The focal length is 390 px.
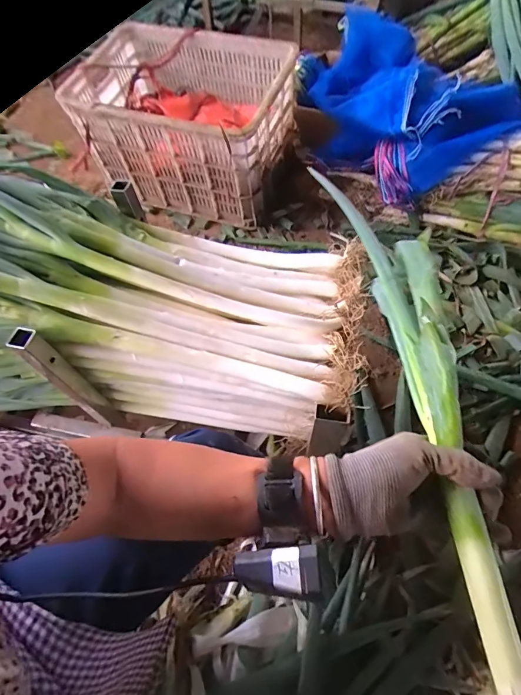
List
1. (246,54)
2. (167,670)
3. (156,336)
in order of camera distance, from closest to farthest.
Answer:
(156,336), (167,670), (246,54)

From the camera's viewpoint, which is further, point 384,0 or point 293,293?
point 384,0

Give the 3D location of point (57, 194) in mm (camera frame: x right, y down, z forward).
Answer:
(-297, -223, 571)

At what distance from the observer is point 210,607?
67.4 cm

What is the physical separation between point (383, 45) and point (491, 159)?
0.471 meters

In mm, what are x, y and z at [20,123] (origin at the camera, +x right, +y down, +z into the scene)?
(-860, -801, 1400)

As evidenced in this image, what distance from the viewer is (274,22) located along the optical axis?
1378 millimetres

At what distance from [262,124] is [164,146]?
9.05 inches

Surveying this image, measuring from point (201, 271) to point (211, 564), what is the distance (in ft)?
1.702

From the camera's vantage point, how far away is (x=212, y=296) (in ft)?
1.690

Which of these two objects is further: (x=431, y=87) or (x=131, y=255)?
(x=431, y=87)

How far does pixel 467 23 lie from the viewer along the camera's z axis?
1.204 meters

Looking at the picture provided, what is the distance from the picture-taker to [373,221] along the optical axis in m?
1.007

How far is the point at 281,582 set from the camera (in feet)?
0.899

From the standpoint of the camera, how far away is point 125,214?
1.973ft

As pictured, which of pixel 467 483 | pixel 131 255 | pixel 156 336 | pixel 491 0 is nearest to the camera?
pixel 467 483

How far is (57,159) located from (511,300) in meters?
1.392

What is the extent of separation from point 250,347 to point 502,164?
79.8cm

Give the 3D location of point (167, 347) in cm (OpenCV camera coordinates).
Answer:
(-11.3, 0.0, 47.6)

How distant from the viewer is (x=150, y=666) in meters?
0.447

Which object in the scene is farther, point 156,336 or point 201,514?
point 156,336

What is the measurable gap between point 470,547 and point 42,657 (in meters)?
0.375

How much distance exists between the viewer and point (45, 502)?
0.252m
